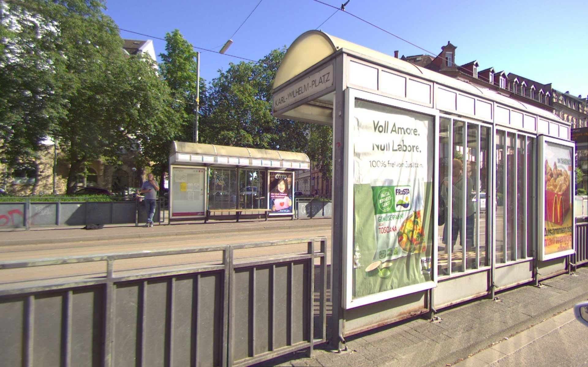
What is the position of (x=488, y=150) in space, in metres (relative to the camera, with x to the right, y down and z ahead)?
(2.56, -0.45, 4.02)

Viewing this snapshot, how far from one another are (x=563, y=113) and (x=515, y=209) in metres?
70.1

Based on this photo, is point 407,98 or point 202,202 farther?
point 202,202

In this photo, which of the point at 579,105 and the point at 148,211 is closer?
the point at 148,211

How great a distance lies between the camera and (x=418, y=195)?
321 centimetres

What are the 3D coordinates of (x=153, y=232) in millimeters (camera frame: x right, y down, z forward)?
(-4232, 1331, 8955)

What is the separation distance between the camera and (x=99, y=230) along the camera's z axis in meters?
8.99

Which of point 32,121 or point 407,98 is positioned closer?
point 407,98

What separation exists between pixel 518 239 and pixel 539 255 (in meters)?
0.35

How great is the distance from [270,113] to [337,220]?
1.78 metres

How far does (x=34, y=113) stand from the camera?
57.9ft

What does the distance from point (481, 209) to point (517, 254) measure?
1.63 metres

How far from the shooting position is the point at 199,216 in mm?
11526

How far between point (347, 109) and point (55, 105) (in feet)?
61.8

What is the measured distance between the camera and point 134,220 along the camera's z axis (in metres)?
10.4

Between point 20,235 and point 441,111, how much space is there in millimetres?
9997

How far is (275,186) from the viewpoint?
13.1m

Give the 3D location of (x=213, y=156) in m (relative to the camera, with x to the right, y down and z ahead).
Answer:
(-2.86, -0.98, 10.48)

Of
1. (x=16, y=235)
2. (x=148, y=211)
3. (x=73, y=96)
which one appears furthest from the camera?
(x=73, y=96)

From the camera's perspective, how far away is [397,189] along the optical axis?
119 inches

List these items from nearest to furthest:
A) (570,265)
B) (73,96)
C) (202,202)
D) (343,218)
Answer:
1. (343,218)
2. (570,265)
3. (202,202)
4. (73,96)

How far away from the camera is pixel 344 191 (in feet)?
8.61

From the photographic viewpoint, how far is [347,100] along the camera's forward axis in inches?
103
